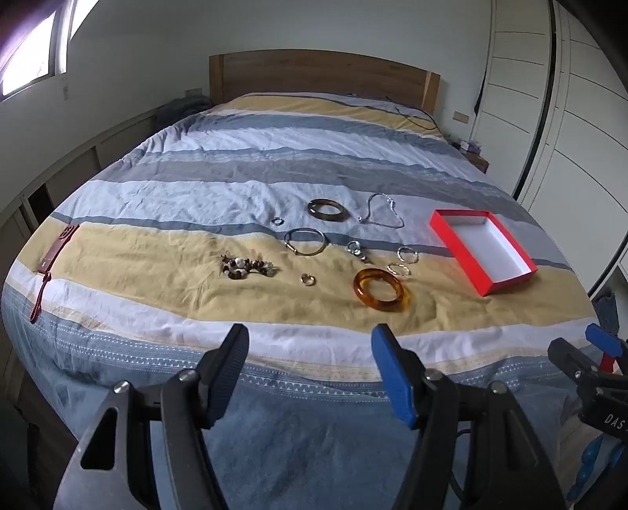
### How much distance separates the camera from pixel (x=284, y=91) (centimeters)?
Roughly 150.6 cm from the viewpoint.

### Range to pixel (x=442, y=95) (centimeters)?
About 144.8 cm.

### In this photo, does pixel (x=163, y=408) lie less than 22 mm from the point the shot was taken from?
nope

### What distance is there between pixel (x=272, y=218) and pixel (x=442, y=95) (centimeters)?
Looks like 206.6 cm.

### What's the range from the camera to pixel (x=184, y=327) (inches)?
Close to 10.4 in.

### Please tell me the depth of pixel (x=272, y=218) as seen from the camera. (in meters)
Somewhere near 0.440 m.

